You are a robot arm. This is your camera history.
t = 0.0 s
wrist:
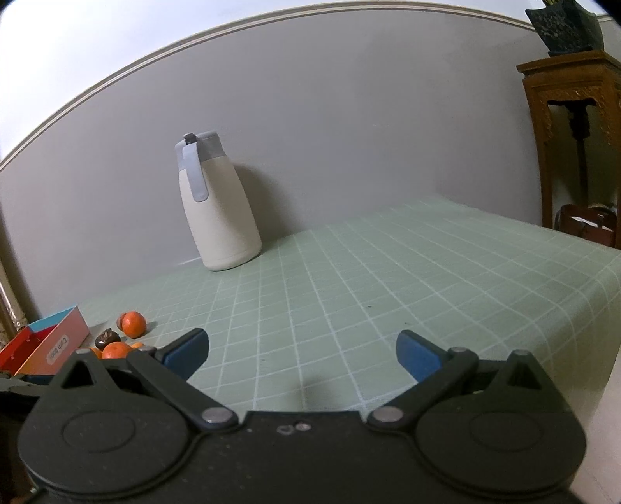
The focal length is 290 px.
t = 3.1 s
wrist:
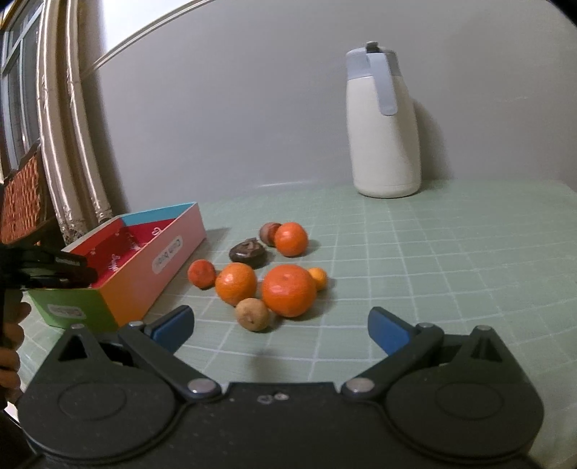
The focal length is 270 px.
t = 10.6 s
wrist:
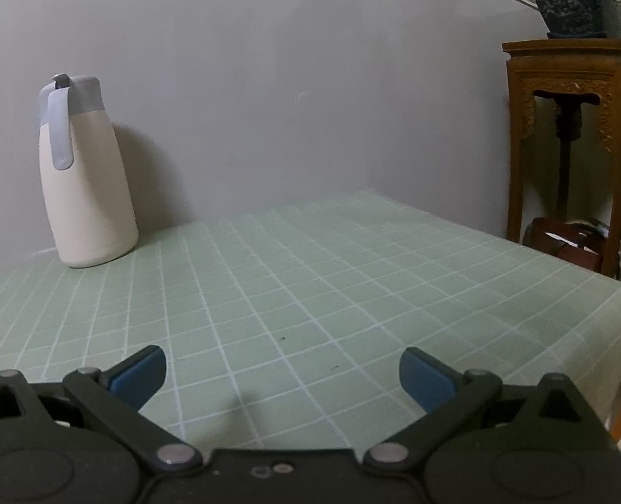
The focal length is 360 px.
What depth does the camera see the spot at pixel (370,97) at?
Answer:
65.4 cm
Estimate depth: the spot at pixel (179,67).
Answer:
51.3 cm
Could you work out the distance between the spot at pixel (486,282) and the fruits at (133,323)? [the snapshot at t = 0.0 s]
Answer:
44.2 cm
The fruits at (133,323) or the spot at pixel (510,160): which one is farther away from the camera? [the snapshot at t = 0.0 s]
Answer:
The spot at pixel (510,160)
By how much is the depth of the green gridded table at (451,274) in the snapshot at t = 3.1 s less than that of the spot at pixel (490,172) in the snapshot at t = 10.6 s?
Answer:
61.2 cm
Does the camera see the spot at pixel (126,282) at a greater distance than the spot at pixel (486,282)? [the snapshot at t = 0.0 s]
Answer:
Yes
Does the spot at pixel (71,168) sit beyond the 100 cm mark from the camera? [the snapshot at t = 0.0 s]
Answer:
No
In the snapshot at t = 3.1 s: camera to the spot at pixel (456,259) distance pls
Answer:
23.2 cm
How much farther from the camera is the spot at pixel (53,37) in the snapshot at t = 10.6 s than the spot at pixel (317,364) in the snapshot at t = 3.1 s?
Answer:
24.8 cm
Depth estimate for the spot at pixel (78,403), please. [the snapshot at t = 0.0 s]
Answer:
4.5 cm
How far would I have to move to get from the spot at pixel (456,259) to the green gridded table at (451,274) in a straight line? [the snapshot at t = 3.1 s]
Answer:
3.0 cm
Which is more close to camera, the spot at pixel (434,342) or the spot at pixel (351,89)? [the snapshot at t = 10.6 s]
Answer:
The spot at pixel (434,342)
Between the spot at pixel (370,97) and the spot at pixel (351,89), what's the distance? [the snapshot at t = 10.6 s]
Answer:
4.5 cm
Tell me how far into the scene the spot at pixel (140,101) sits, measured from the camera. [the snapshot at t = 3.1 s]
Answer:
60.8 cm
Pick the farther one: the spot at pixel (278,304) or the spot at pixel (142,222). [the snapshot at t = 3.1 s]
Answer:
The spot at pixel (142,222)
